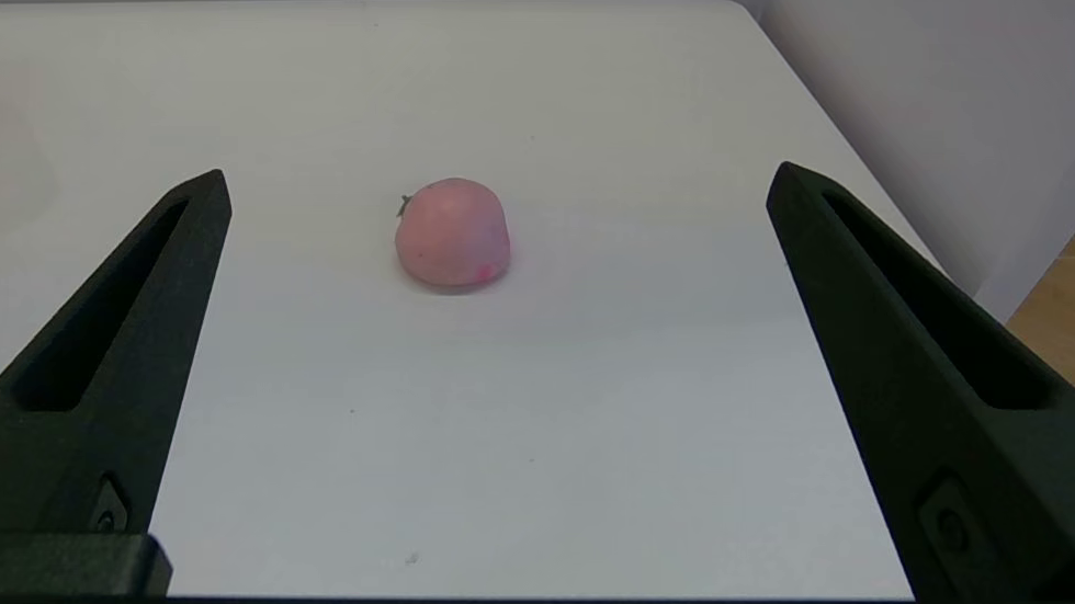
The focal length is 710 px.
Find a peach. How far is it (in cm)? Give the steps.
Location: (453, 229)
Endpoints: (396, 232), (507, 232)
Apparent size = 507 - 396 = 111 px
Physical size ≈ 5.6 cm
Depth = focal length · physical size / apparent size = 710 · 5.6 / 111 = 35.8 cm
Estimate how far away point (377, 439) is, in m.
0.30
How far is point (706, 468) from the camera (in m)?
0.28
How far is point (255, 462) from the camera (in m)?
0.29
